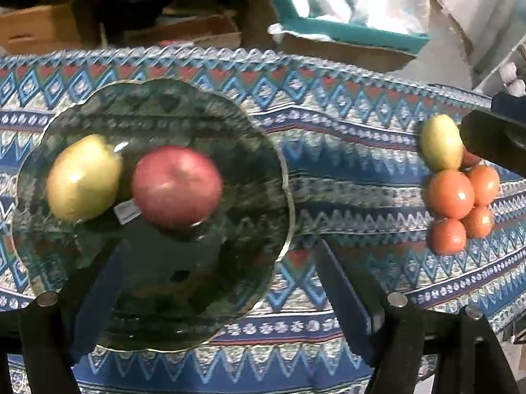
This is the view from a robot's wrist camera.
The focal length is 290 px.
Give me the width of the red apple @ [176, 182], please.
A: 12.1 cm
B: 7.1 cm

B

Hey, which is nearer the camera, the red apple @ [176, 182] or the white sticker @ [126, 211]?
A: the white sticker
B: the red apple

B

